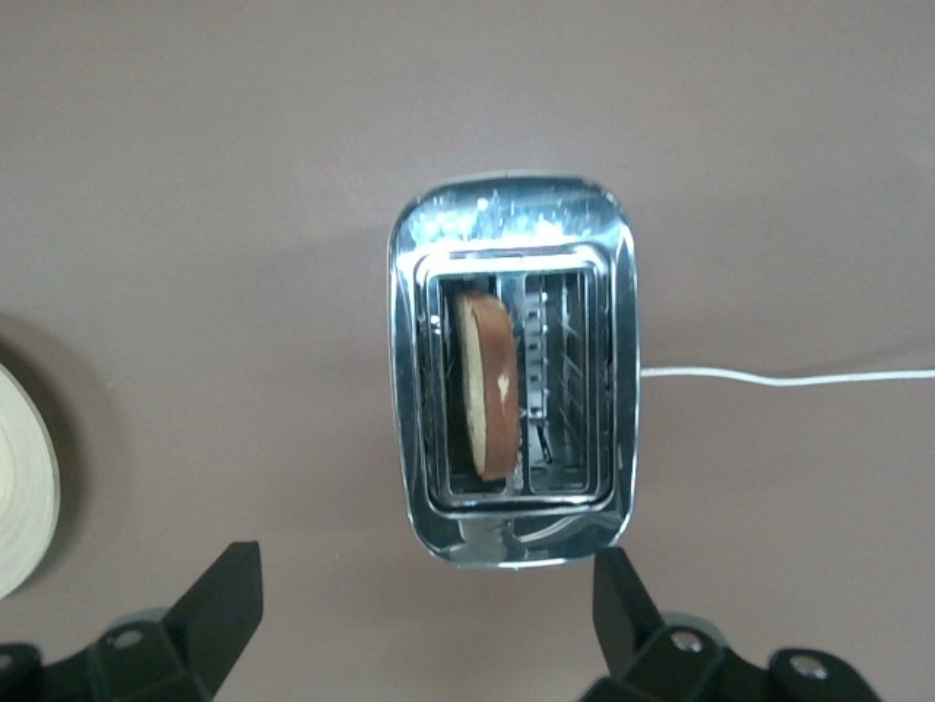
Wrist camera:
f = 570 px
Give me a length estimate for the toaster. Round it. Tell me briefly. Roughly 25 cm at its longest.
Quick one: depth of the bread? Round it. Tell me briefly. 30 cm or so.
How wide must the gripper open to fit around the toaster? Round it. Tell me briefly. Approximately 15 cm.
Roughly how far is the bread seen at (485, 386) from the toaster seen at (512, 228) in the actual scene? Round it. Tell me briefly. 10 cm
